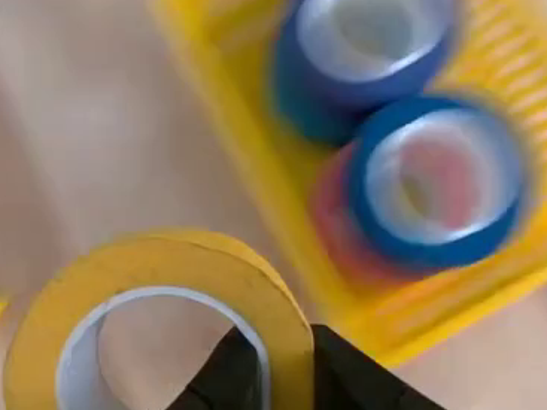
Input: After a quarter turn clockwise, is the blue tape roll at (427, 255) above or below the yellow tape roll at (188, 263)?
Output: below
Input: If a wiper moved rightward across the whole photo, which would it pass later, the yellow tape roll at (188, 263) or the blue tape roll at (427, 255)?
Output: the blue tape roll
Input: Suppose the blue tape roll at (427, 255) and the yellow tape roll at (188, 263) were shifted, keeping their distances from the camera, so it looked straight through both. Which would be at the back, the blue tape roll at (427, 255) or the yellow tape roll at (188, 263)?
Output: the blue tape roll
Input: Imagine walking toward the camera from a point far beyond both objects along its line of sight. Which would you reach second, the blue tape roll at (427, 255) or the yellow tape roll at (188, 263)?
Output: the yellow tape roll
